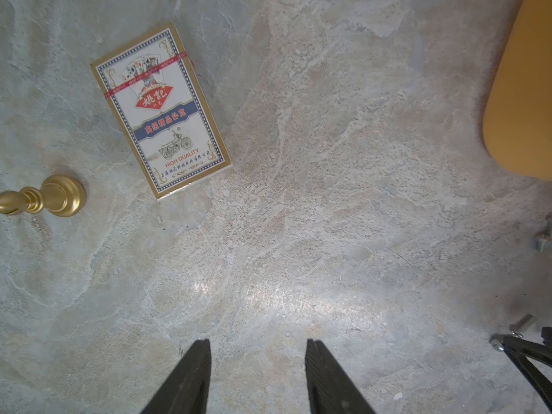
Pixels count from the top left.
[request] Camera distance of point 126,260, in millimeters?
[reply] 176 mm.
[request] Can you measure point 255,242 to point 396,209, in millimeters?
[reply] 114 mm.
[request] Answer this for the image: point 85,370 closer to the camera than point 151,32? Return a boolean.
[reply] False
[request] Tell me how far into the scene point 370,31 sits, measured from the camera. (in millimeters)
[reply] 166 mm.
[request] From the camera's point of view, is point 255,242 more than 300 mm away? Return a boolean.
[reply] False
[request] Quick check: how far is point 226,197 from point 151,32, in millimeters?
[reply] 106 mm.
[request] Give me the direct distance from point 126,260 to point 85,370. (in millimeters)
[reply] 106 mm.
